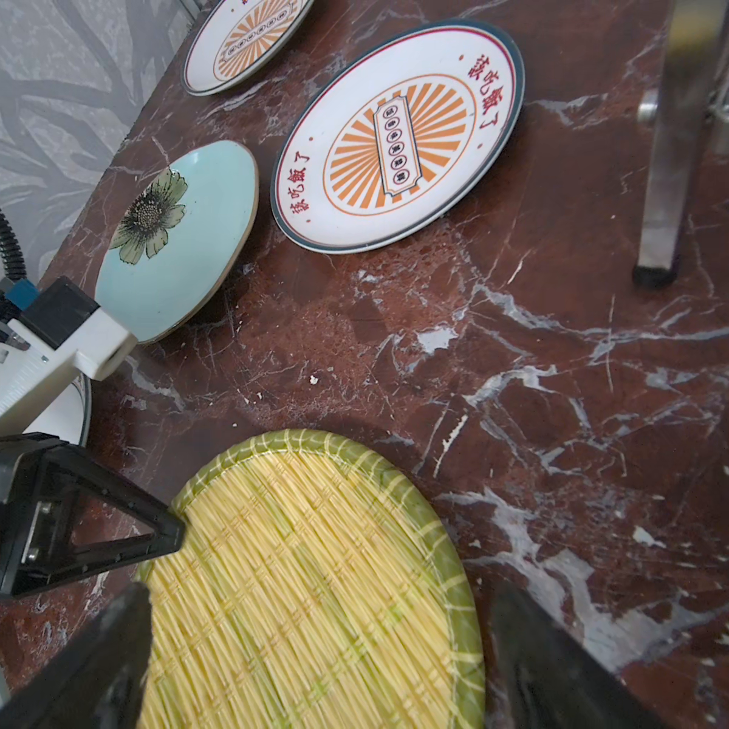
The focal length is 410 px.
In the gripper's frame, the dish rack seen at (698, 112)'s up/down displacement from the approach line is 0.096 metres up.
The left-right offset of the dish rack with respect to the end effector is 0.108 metres right.
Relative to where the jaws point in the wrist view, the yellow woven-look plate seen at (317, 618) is 0.096 metres down.
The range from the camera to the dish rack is 0.117 metres.
